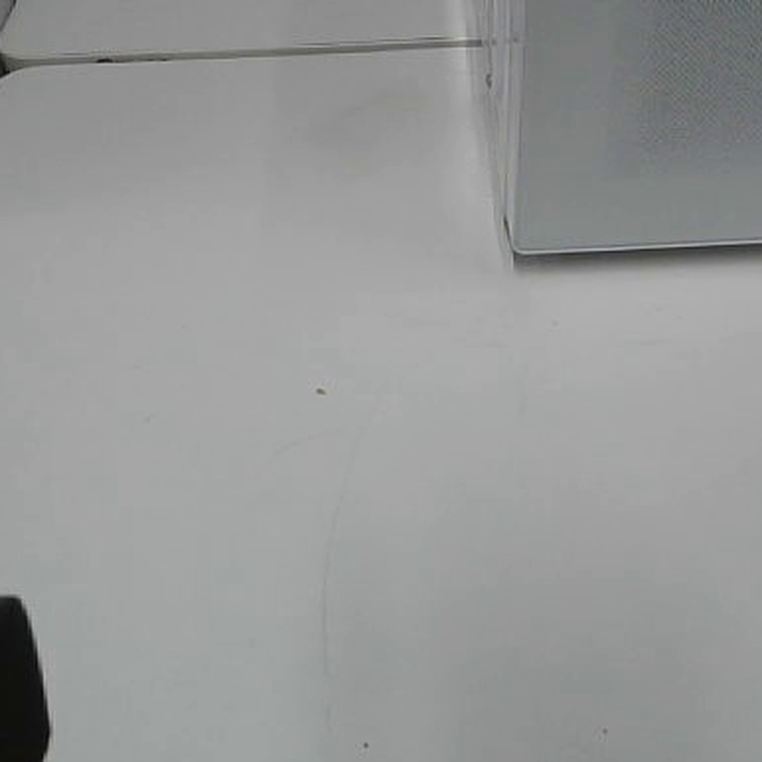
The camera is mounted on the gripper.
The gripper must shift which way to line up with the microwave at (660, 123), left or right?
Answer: right
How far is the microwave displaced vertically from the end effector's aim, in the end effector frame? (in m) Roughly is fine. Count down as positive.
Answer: -0.04
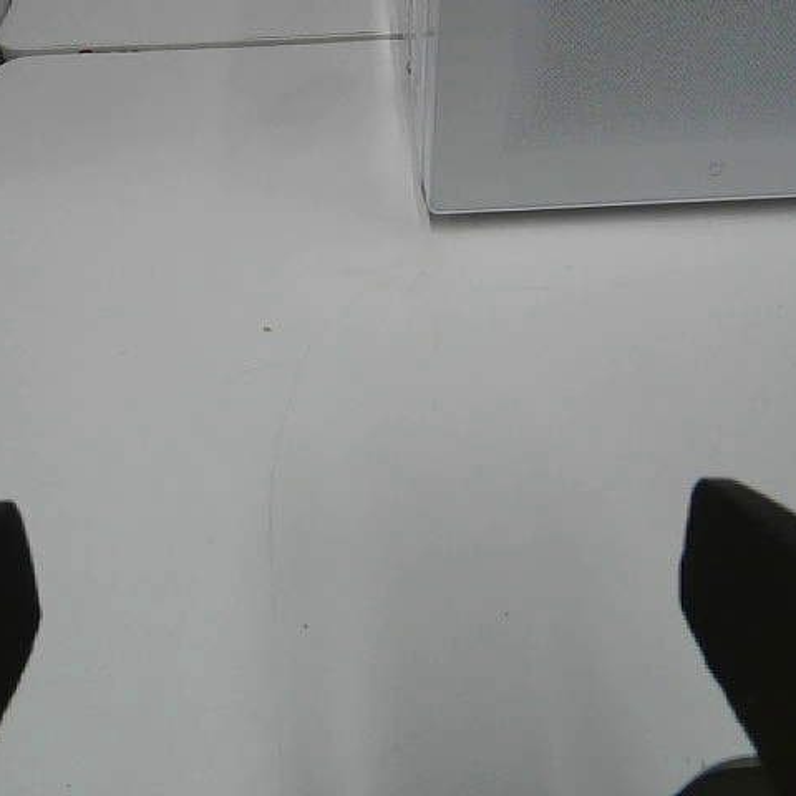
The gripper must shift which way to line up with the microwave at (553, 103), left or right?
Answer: right
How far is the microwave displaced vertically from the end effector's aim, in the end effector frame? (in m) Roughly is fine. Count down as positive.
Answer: -0.04
